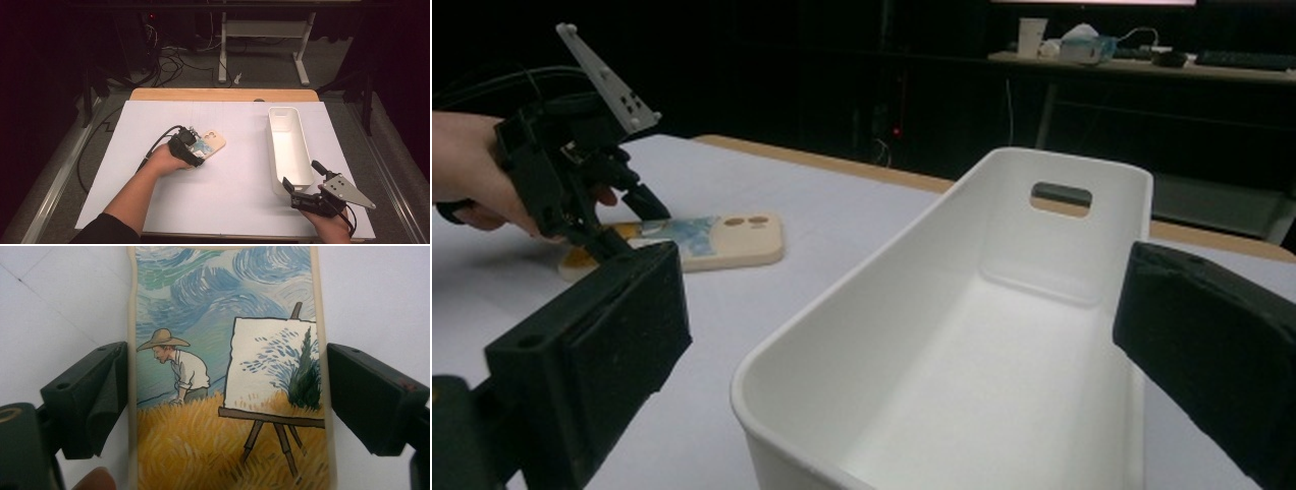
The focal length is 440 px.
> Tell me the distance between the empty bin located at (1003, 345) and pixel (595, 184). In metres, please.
About 0.313 m.
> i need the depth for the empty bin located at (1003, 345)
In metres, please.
About 0.277 m.
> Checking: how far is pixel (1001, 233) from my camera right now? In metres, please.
About 0.342 m.
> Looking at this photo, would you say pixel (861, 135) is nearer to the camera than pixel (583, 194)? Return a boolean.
False
